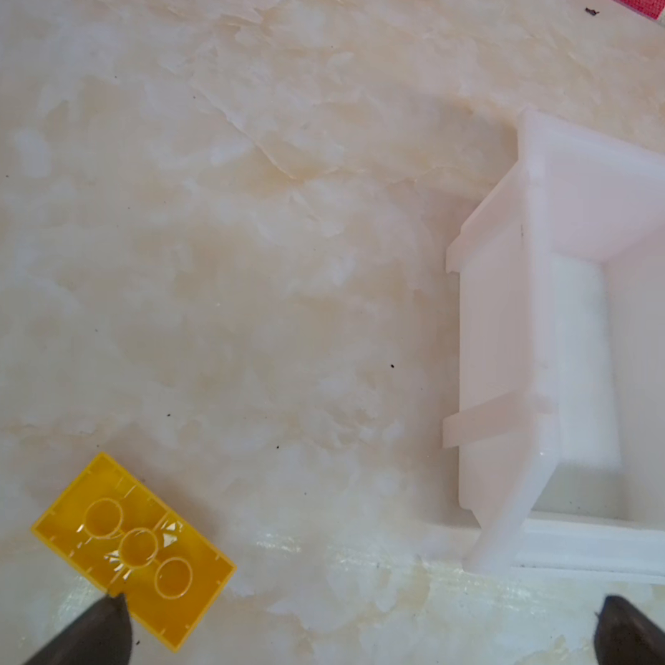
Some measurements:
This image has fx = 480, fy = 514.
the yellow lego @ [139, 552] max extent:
6.4 cm.
